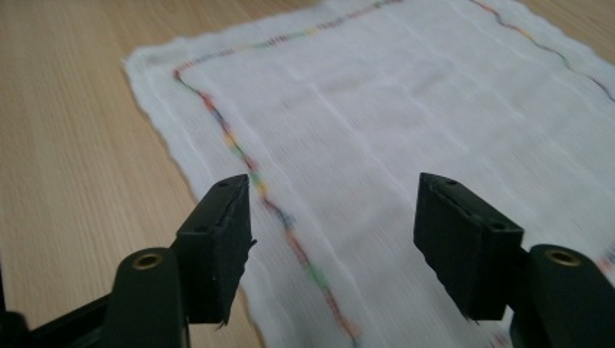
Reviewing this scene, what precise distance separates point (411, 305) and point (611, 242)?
4.32 inches

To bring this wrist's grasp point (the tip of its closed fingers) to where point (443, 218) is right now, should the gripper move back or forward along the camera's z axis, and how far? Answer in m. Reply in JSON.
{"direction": "back", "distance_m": 0.030}

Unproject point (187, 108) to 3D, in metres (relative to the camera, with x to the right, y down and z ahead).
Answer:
(-0.070, -0.039, 0.186)

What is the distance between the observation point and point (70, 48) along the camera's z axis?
0.207 metres

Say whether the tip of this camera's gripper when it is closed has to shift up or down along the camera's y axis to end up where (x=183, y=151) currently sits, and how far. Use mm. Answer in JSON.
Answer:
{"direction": "up", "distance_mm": 19}

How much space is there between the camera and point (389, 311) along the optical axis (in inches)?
5.28

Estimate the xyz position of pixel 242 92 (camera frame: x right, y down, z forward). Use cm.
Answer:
(-4.0, -5.0, 19.5)

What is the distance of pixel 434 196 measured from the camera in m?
0.086

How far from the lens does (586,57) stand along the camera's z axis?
230 mm

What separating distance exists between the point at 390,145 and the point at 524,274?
0.397 ft

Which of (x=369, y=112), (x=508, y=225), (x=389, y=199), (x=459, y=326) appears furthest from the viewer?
(x=369, y=112)

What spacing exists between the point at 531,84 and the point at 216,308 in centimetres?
24.1

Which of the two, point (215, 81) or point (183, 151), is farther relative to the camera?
point (215, 81)

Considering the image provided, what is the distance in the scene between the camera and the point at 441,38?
0.233m

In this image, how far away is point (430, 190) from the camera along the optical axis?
0.088m

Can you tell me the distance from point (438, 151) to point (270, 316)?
0.125 metres

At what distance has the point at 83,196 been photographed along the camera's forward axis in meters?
0.154

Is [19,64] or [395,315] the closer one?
[395,315]

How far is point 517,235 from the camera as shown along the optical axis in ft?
0.213

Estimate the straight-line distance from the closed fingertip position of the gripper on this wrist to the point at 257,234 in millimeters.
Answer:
53

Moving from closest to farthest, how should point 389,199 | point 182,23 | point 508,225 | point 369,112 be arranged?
point 508,225 → point 389,199 → point 369,112 → point 182,23

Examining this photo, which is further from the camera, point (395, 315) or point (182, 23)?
point (182, 23)

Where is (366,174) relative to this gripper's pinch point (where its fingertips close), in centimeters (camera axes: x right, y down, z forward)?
(2.3, -0.6, 5.6)

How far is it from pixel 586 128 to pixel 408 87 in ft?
0.366

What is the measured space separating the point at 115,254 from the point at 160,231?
0.021 metres

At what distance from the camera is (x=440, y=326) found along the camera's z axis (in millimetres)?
132

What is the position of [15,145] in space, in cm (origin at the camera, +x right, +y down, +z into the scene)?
(-15.5, -1.5, 16.7)
